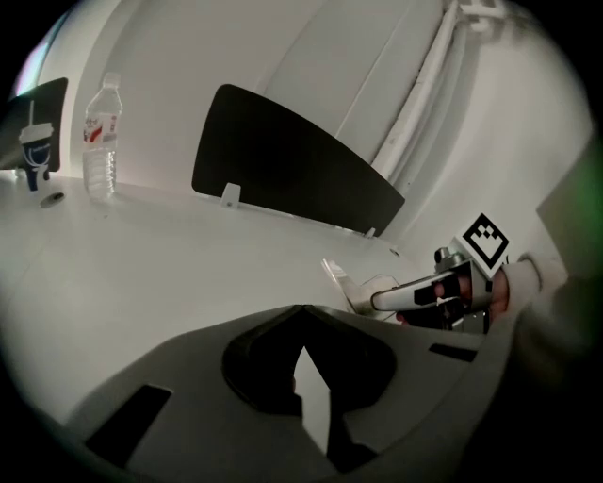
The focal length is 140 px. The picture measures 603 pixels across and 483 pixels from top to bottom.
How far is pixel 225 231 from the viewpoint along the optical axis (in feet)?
0.820

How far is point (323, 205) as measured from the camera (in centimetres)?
43.5

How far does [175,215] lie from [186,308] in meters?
0.187

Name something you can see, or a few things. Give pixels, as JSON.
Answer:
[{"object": "board", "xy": [339, 282]}]

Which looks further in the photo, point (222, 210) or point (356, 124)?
point (356, 124)

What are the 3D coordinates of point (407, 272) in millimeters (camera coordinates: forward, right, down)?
(581, 500, 155)

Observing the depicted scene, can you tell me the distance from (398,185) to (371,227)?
10.93 inches

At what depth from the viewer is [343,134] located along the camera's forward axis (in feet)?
1.440

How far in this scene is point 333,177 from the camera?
0.385m

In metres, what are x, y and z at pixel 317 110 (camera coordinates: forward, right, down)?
(0.354, 0.045, -0.404)

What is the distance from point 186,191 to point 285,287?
0.328m

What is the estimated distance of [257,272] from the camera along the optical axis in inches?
8.43

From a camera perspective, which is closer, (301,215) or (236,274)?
(236,274)

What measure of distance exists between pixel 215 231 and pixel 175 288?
0.420 feet

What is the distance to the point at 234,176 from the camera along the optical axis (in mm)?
284

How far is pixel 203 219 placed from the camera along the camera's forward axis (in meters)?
0.244

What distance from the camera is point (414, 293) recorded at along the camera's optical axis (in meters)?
0.135

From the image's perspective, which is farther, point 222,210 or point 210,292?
point 222,210
